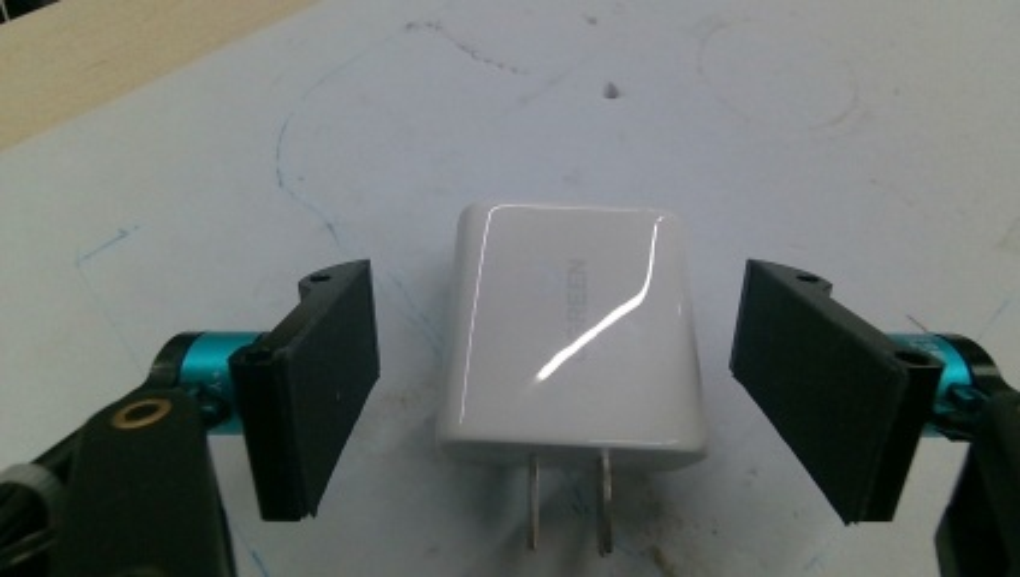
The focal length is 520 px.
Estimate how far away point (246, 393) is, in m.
0.066
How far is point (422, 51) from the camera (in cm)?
16.4
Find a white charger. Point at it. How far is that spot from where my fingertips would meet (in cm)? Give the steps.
Where the fingertips would meet: pixel (554, 323), depth ≈ 11.4 cm
White charger: pixel (573, 330), depth ≈ 9.6 cm
Forward = object depth - fingertip depth = 9.6 - 11.4 = -1.8 cm
Right of the fingertips ≈ 0.2 cm
Down from the fingertips ≈ 0.0 cm
Straight-line distance = sqrt(forward^2 + right^2 + down^2) = sqrt((-1.8)^2 + 0.2^2 + 0.0^2) = 1.8 cm
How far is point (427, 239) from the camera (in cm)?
13.3
